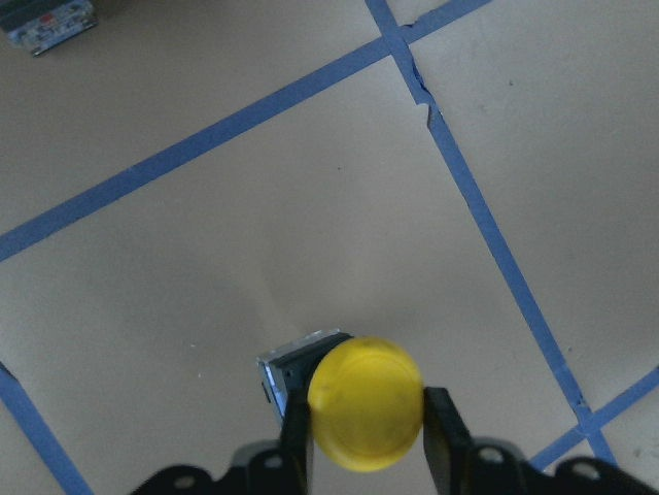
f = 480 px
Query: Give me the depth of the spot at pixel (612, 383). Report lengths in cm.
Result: 27.5 cm
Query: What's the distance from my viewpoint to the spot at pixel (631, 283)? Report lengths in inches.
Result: 10.9 in
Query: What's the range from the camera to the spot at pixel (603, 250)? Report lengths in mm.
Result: 273 mm
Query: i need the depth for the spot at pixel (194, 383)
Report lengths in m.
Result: 0.233 m
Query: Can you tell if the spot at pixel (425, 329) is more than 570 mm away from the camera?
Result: no
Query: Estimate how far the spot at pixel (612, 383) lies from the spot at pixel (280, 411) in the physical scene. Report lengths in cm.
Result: 19.9 cm
